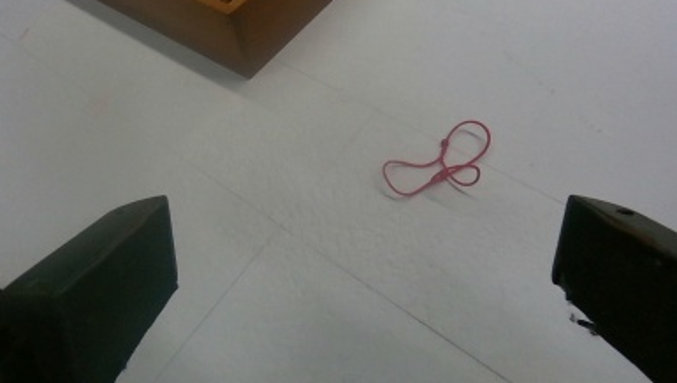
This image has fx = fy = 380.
- please estimate depth for point (444, 67)
- 0.249 meters
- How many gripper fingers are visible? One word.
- Two
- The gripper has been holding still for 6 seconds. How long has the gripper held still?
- The gripper has held still for 6 seconds.
- Based on this photo, what's the distance between point (484, 14) and point (183, 303)?
- 0.268 meters
- What's the 3D distance the box at (247, 36) to point (391, 4)?
- 0.118 meters
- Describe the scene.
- A thin, reddish looped cord lies on a white surface marked with faint seam lines. Two dark gripper fingers reach in from the lower left and right. The corner of a brown box is visible at the top left.
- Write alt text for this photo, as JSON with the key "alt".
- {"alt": "A thin looped cord on a white surface between two dark gripper fingers, with the corner of a brown box at the top."}
